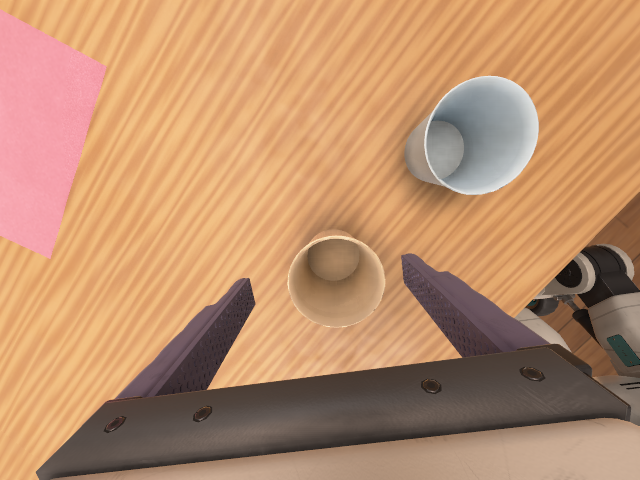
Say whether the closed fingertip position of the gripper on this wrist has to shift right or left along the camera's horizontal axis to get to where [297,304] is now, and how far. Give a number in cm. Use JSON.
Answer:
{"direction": "left", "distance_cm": 2.6}

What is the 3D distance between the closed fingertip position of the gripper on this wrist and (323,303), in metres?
0.066

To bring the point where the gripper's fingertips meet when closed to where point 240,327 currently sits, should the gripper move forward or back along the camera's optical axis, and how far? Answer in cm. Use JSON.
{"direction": "back", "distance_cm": 3.2}

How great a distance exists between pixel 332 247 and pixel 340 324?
9.9 centimetres

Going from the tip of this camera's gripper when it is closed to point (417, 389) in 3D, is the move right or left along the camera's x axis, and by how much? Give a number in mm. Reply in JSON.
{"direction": "right", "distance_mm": 19}

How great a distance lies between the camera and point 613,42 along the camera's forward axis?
256mm

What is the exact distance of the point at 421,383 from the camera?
0.064 meters

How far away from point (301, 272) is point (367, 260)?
7.0 cm

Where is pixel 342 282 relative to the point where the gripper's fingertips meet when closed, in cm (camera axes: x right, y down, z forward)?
(2.2, 1.9, 10.0)

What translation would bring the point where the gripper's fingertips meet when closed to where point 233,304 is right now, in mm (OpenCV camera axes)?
(-62, 10, -39)

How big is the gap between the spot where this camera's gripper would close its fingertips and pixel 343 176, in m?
0.136

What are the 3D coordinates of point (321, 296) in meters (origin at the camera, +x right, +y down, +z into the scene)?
(0.002, 0.060, 0.274)

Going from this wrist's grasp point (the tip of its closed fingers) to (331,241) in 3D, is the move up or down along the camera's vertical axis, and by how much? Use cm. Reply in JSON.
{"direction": "up", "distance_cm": 3.1}

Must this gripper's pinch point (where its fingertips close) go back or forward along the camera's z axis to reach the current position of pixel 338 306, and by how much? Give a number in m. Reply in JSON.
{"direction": "forward", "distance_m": 0.054}

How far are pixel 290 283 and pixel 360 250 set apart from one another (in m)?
0.101

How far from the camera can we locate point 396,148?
0.927ft

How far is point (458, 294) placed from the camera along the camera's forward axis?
12.4 cm

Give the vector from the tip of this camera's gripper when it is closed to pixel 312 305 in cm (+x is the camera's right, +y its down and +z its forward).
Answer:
(-1.2, 3.2, 4.4)

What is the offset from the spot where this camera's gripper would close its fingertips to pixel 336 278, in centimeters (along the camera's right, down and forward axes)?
(1.5, 1.5, 10.8)

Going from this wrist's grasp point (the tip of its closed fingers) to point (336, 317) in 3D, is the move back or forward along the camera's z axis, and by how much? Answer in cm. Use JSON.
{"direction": "forward", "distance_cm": 3.7}
